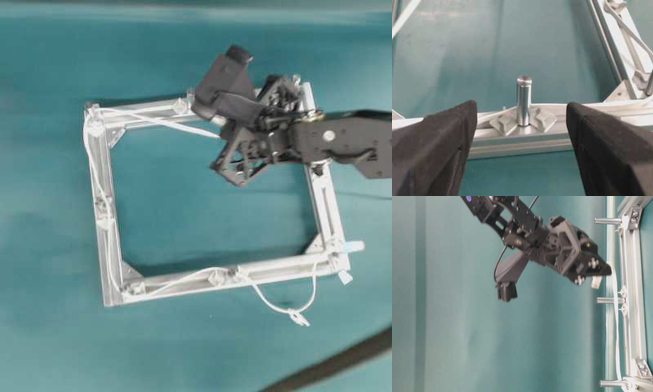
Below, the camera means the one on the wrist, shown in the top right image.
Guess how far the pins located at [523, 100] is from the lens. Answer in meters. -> The camera sees the pins located at [523, 100] at a depth of 0.328 m.
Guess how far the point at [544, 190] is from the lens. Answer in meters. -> The camera sees the point at [544, 190] at a depth of 0.346 m.
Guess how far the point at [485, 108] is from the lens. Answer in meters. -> The camera sees the point at [485, 108] at a depth of 0.403 m.
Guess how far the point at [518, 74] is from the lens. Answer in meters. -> The camera sees the point at [518, 74] at a depth of 0.436 m.
